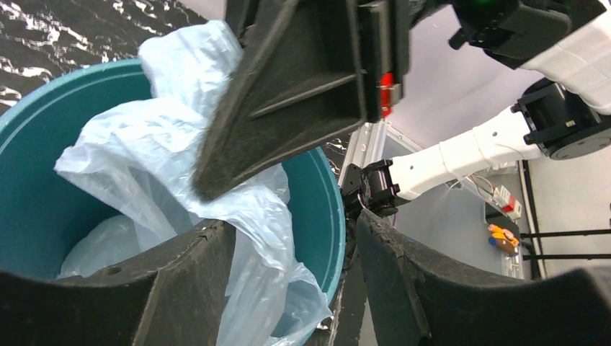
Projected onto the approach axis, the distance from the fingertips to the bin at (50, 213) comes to 0.060 m.
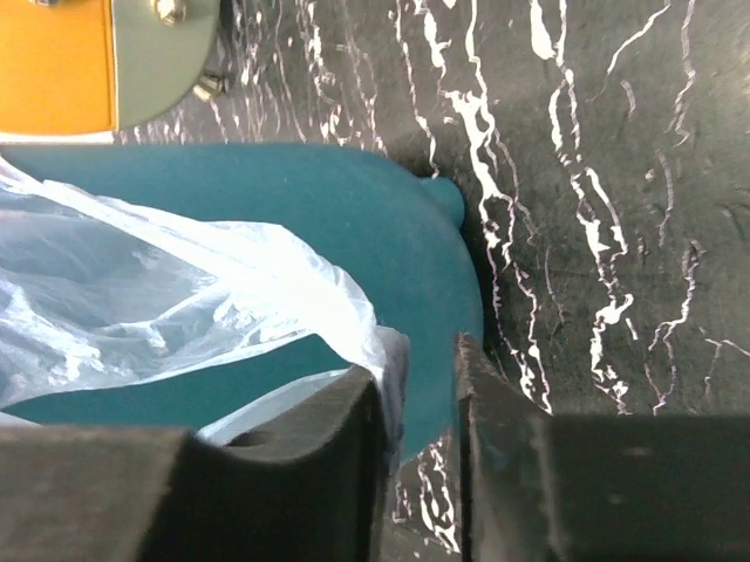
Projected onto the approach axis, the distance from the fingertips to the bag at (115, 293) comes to 0.026 m.
